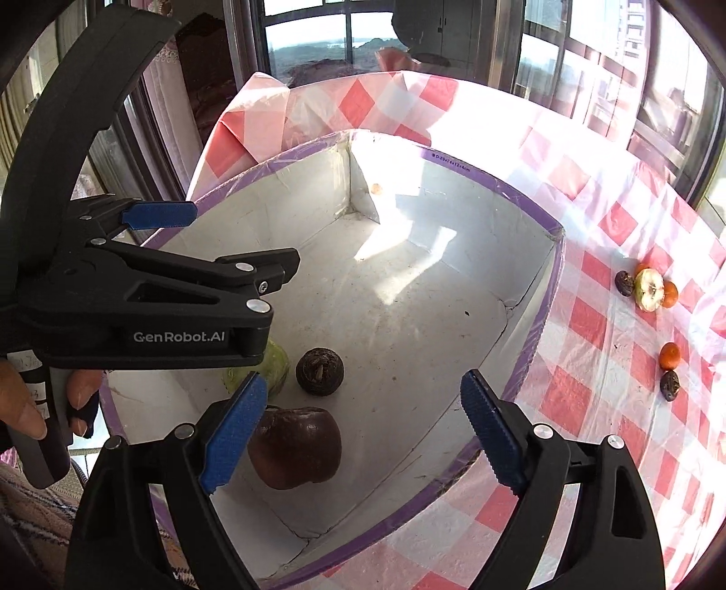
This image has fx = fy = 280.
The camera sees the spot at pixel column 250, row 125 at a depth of 0.208 meters.
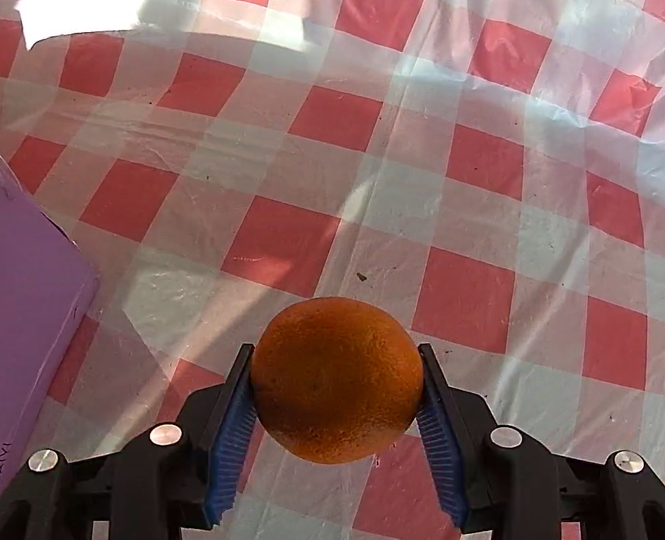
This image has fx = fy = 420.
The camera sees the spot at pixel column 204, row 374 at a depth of 0.216 meters.
